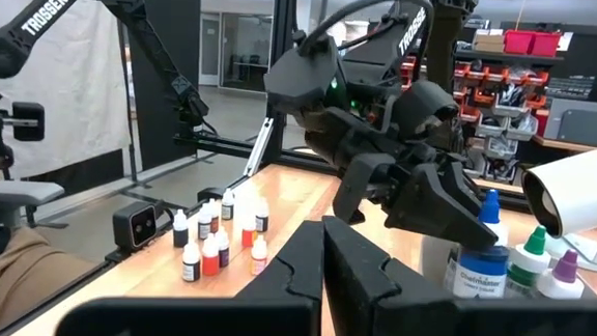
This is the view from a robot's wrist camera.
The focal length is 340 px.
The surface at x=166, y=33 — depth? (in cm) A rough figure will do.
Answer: 268 centimetres
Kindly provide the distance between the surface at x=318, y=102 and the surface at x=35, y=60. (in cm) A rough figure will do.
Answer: 220 centimetres
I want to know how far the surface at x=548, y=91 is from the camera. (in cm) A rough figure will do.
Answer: 194 centimetres
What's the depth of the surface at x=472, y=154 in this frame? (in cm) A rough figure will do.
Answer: 216 centimetres
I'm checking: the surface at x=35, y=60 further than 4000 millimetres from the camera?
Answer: no
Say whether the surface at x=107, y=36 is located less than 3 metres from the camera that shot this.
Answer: yes
